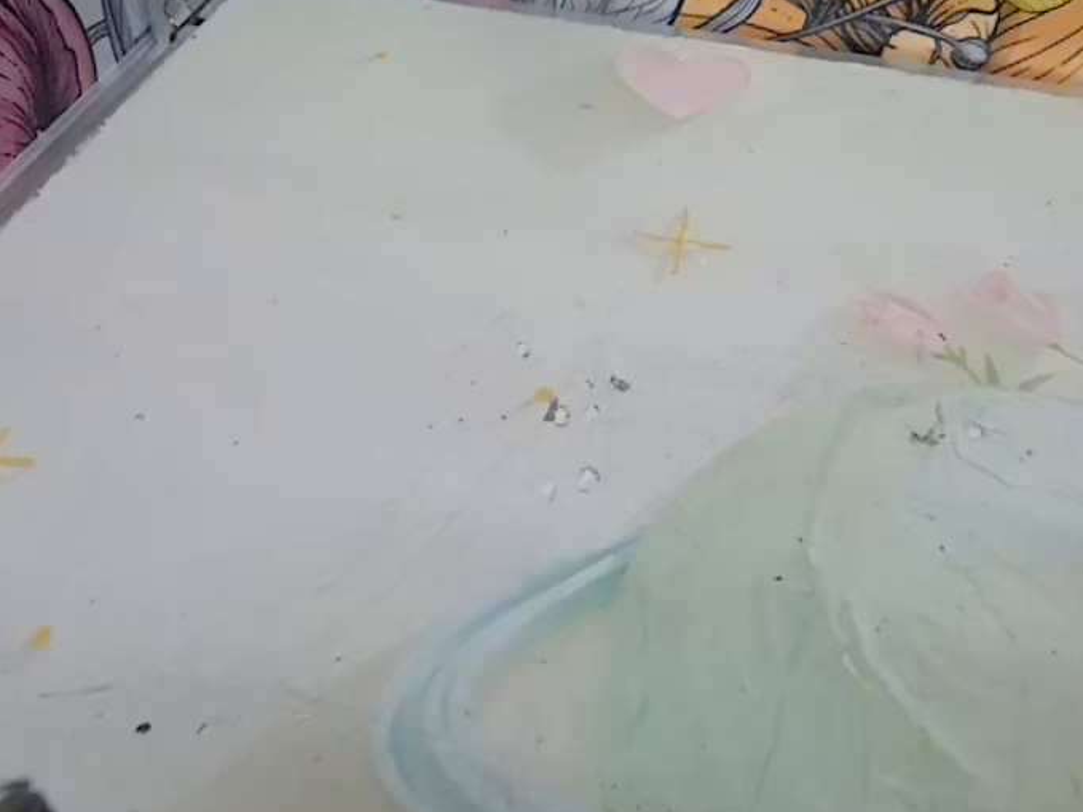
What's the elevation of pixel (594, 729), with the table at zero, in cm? roughly 0.0 cm
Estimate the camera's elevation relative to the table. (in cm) roughly 20.9 cm
